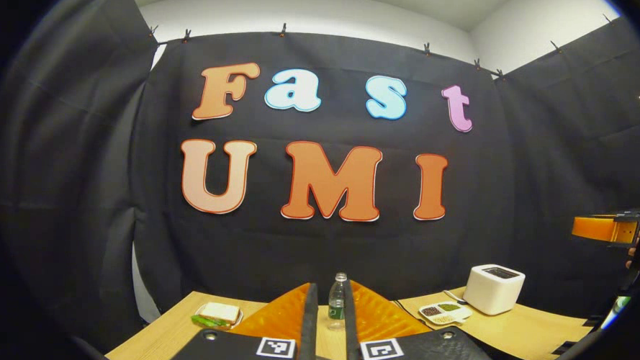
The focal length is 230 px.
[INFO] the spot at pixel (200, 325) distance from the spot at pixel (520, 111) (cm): 155.3
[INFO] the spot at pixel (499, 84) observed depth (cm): 84.5
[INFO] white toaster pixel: (492, 288)
